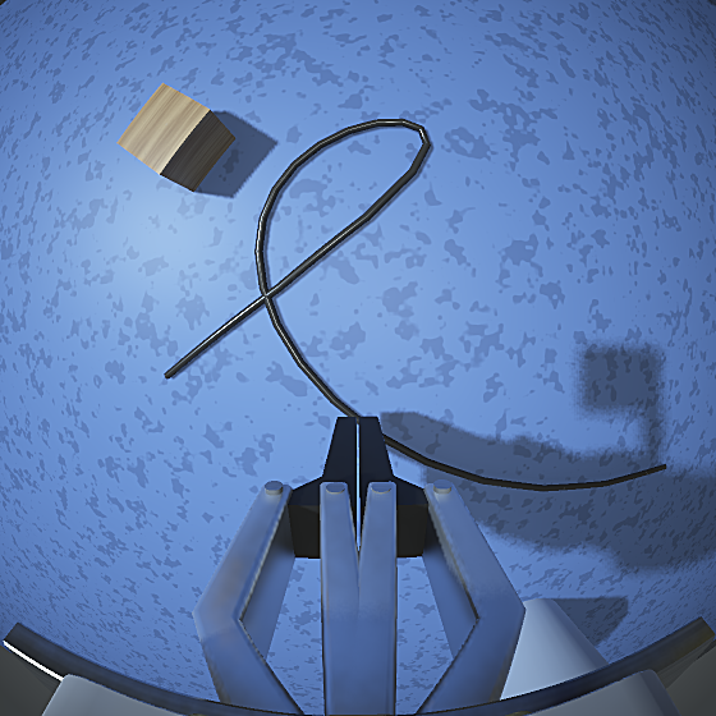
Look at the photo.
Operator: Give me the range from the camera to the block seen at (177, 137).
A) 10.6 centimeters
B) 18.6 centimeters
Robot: A
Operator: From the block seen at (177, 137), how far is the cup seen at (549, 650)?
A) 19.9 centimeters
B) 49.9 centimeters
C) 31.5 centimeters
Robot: C
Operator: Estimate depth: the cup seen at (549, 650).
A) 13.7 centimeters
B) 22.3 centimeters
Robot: A
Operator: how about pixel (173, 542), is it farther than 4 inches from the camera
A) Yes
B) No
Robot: A
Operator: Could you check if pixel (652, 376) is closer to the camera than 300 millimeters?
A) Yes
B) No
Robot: A
